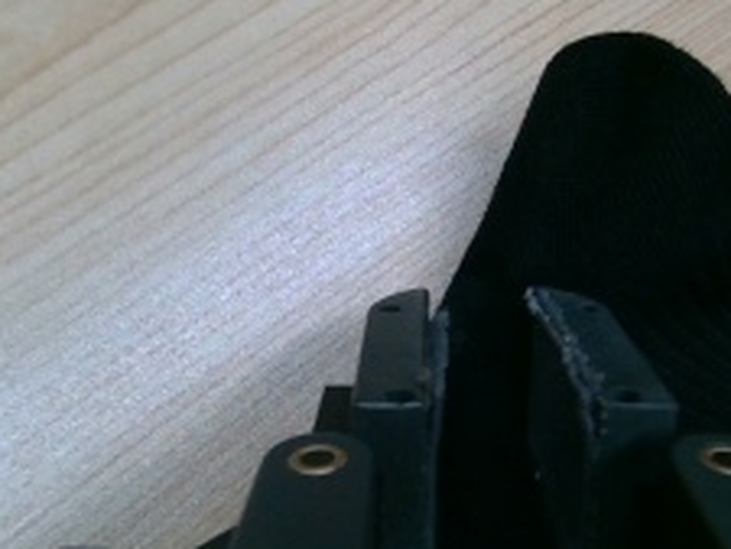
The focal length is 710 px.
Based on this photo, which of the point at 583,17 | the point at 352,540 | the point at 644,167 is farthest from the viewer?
the point at 583,17

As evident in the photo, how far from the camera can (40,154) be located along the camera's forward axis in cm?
12.1

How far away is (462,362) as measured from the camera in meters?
0.098

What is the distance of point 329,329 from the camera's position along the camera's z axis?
0.114 metres

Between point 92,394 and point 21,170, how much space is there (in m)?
0.040

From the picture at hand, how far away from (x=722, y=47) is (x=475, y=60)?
0.060 m

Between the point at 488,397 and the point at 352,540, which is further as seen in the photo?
the point at 488,397

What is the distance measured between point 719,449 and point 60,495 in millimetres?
84

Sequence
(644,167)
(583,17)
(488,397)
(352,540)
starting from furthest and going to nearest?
(583,17) > (644,167) > (488,397) > (352,540)

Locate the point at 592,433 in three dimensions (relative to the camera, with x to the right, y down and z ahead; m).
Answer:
(0.024, 0.017, 0.072)

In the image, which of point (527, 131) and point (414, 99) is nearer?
point (527, 131)

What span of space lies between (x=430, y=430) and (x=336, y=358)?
3.9cm

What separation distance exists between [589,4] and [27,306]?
0.419 ft

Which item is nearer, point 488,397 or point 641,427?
point 641,427

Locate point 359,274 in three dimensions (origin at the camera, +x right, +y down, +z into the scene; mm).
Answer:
(-1, 0, 119)

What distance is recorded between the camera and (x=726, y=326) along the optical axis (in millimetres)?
110

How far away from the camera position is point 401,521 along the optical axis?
74 millimetres

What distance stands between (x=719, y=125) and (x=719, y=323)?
36 millimetres

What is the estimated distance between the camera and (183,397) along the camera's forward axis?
10.6cm

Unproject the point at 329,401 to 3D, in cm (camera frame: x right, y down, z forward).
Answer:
(-0.4, 1.5, 8.5)

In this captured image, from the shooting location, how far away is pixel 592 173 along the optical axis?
115 mm

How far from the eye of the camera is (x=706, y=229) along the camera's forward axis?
0.116 meters

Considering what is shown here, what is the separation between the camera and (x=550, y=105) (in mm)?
114
